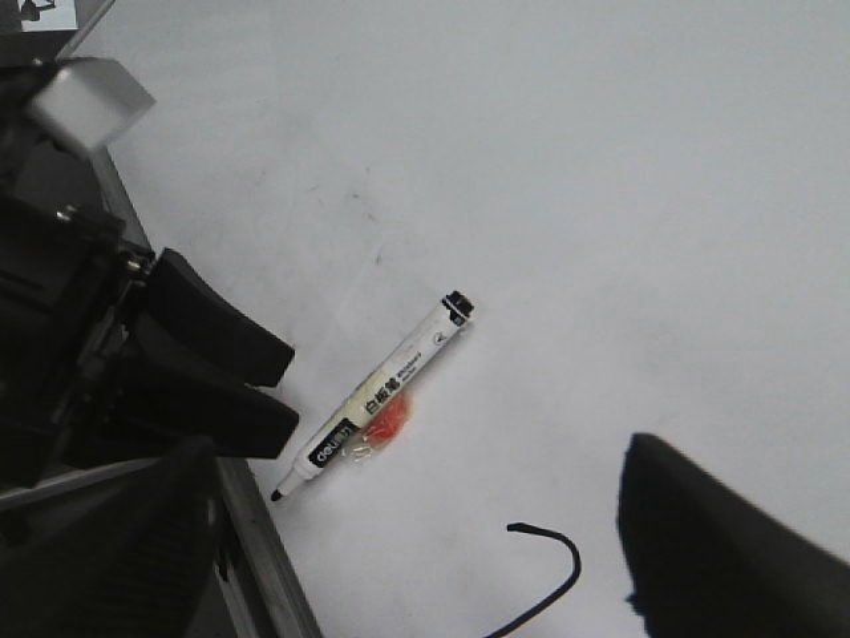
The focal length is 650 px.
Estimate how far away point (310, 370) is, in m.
0.36
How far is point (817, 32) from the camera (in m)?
0.27
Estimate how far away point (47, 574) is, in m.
0.07
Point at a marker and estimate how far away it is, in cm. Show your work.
Location: (449, 315)
Edges: (272, 499), (466, 299)
Span in the image = √((466 − 272)² + (499 − 299)²) = 279 px
Physical span ≈ 13.5 cm
Depth = focal length × physical span ÷ span in the image = 650 × 13.5 ÷ 279 = 31.5 cm
